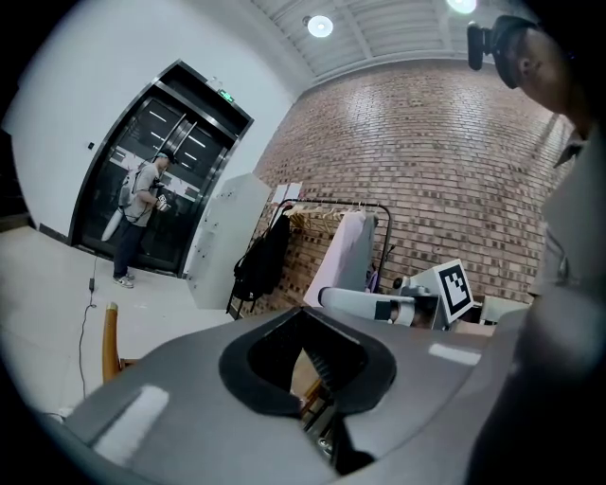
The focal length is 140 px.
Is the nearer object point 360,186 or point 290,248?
point 360,186

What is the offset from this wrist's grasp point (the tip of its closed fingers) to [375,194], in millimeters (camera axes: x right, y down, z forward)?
(608, -437, 1009)

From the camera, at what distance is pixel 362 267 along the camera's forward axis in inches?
23.29

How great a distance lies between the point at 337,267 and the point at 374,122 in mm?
1839

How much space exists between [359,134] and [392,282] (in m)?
1.631

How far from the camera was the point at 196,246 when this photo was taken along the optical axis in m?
2.001

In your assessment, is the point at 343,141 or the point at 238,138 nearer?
the point at 343,141

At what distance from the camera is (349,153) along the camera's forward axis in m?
1.405

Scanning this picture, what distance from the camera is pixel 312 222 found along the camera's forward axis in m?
1.360

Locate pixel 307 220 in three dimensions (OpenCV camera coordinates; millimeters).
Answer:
(37, -185, 1357)

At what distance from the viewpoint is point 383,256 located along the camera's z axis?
0.752 m

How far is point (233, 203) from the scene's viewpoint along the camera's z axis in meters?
1.645

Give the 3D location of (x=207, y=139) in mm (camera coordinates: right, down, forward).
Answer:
(-1700, -1780, 1957)

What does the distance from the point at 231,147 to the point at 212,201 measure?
137.4cm

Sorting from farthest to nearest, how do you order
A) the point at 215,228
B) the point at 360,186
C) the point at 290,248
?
the point at 215,228, the point at 290,248, the point at 360,186

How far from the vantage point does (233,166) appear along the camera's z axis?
7.563ft

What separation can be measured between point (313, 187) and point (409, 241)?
3.606 feet

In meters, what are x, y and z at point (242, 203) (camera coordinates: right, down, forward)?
(-0.763, -0.459, 1.697)

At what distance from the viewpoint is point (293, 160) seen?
1.952 meters

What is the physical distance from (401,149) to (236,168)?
8.416ft

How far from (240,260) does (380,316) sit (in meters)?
1.288

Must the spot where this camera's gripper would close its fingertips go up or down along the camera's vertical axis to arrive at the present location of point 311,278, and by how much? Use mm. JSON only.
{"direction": "down", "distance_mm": 287}

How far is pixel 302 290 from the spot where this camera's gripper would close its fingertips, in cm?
119.8

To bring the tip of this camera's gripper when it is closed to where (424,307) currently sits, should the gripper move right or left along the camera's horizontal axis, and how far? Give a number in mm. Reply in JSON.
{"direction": "right", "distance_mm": 125}

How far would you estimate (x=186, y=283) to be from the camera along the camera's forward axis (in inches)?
72.41

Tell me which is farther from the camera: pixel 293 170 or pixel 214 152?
pixel 214 152

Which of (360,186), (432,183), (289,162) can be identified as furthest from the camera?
(289,162)
